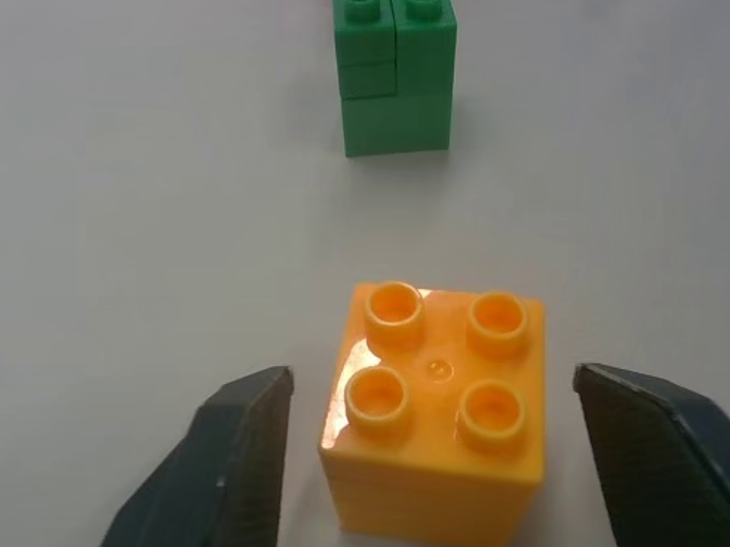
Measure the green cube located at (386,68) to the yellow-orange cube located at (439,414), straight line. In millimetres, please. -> 103 mm
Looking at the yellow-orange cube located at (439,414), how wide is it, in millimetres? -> 32 mm
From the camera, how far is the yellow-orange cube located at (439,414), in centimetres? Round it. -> 9 cm
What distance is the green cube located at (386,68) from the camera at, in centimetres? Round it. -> 15 cm
